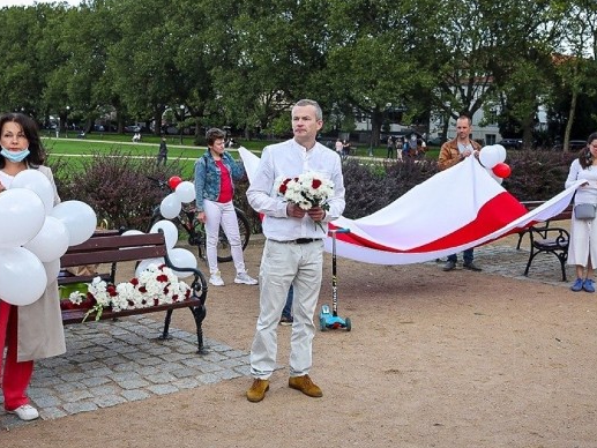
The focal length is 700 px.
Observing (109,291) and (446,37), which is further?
(446,37)

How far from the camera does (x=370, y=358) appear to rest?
5.94m

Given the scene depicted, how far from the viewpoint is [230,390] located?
5.11 m

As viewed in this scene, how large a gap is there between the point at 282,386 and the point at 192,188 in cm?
457

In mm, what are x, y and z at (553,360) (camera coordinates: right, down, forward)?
(2122, 1135, 5955)

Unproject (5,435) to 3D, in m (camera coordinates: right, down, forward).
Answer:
(-1.77, 1.28, 4.27)

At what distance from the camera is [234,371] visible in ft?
18.2

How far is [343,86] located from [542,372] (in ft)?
112

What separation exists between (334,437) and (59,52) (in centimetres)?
6614

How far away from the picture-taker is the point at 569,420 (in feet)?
15.3

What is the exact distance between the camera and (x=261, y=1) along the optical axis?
142 feet

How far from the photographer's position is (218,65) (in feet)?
158

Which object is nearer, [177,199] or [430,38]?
[177,199]

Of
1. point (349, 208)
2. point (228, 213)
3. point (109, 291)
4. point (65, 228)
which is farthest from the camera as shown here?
point (349, 208)

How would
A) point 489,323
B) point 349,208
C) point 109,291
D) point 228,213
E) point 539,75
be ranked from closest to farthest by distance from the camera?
point 109,291, point 489,323, point 228,213, point 349,208, point 539,75

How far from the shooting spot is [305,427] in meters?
4.48

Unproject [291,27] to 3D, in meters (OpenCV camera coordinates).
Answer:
(-0.41, -11.51, 40.64)

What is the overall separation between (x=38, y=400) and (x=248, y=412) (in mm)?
1467

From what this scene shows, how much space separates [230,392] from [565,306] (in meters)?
4.47

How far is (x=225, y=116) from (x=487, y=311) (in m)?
40.9

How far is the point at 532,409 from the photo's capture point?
4.86 meters

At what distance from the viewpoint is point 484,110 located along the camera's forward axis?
3972cm

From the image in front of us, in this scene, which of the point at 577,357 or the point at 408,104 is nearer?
the point at 577,357
